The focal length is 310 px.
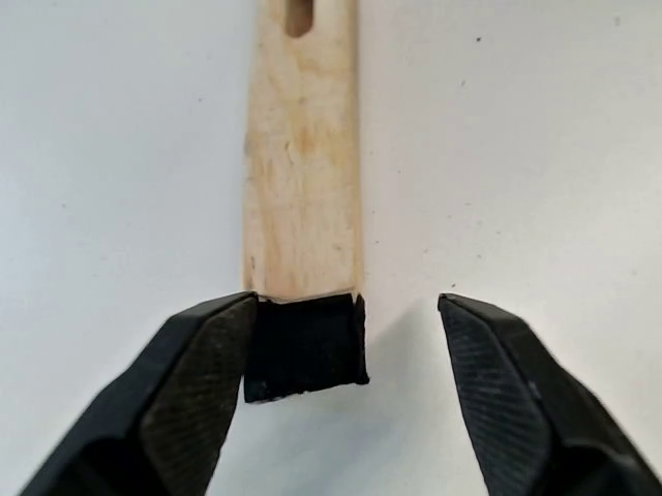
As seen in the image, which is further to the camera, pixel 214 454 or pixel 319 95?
pixel 319 95

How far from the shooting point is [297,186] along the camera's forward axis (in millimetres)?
110

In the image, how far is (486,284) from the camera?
109 mm

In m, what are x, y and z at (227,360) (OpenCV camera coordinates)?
(-0.029, 0.022, 0.078)

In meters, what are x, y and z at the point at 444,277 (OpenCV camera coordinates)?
(0.036, 0.002, 0.109)

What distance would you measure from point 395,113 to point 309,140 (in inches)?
1.36

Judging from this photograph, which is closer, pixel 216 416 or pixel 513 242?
pixel 216 416

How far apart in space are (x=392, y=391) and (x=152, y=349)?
0.232 feet

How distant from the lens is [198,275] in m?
0.110

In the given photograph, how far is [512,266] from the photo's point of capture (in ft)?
0.360

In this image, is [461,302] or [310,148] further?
[310,148]

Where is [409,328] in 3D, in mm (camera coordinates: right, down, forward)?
(23, 19, 105)

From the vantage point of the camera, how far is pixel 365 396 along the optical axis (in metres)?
0.102

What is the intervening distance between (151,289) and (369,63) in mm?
118

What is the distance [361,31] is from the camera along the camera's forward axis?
124 mm

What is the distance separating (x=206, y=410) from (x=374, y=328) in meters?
0.057

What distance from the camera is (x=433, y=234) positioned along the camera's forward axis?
0.366 feet

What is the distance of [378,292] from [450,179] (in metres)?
0.050

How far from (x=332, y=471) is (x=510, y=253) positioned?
3.68 inches

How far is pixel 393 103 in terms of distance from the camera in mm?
118

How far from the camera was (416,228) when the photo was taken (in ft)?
0.366
